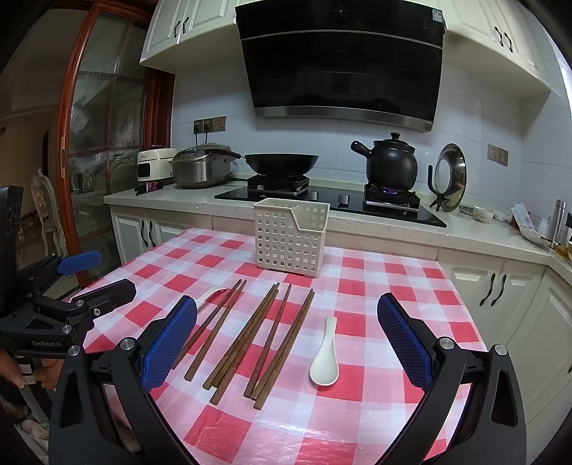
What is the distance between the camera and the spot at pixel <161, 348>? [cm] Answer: 6.8 cm
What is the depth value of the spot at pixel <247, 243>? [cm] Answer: 63.3 cm
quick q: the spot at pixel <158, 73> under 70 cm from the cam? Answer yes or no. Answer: No
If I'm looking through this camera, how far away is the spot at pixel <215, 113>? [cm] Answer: 118.1 cm
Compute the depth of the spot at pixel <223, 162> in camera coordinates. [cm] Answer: 103.9 cm
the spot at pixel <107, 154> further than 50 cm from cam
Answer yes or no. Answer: Yes
